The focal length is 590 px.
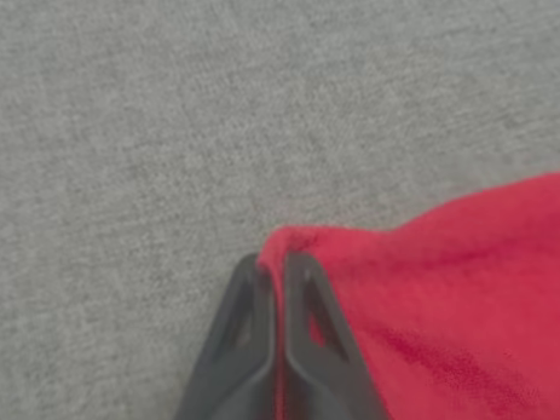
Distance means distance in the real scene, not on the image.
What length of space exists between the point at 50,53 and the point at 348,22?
0.063m

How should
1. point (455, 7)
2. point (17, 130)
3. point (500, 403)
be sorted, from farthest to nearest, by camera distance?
1. point (455, 7)
2. point (17, 130)
3. point (500, 403)

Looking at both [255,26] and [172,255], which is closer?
[172,255]

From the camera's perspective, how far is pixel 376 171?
0.110 metres

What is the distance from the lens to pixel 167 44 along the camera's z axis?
124mm

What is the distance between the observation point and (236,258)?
0.099m

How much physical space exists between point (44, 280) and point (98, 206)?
1.5 cm

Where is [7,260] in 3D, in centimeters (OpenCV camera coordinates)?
(-4.4, 0.8, 9.7)

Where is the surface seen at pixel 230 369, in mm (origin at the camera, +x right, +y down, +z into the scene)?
(-6, 21, 77)

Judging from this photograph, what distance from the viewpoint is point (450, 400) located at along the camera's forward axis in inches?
3.39

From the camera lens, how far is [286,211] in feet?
0.343

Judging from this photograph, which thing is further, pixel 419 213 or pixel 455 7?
pixel 455 7

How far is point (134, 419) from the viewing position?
8.6 centimetres

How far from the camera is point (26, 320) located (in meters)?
0.093

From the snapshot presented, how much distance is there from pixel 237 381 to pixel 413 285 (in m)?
0.035

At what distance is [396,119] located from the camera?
11.6 cm

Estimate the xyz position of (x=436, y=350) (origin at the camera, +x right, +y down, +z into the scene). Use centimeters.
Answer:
(2.4, 2.1, 9.0)

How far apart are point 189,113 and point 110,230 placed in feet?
0.093

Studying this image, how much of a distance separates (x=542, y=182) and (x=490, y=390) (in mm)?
41

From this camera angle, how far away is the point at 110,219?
0.102 metres

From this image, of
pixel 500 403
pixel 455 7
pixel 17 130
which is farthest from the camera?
pixel 455 7

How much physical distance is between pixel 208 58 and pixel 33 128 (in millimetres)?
37
